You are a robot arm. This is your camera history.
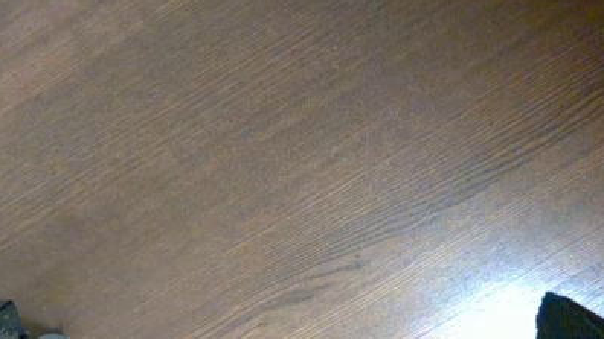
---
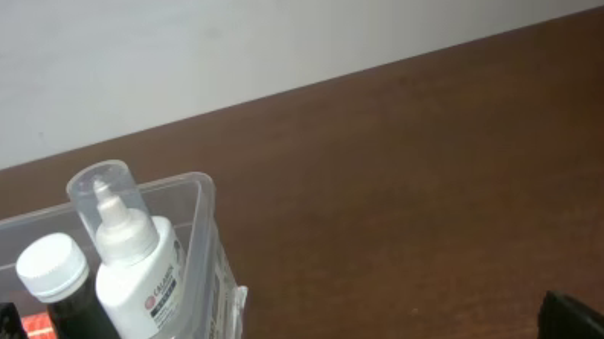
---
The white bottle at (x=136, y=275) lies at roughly 23 cm from the camera.
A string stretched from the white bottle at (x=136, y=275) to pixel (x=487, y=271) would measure 21 cm.
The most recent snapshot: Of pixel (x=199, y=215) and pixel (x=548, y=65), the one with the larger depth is pixel (x=548, y=65).
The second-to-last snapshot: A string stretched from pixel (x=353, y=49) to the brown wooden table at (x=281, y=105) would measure 8 cm.
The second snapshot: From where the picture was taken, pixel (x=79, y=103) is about 62 cm away.
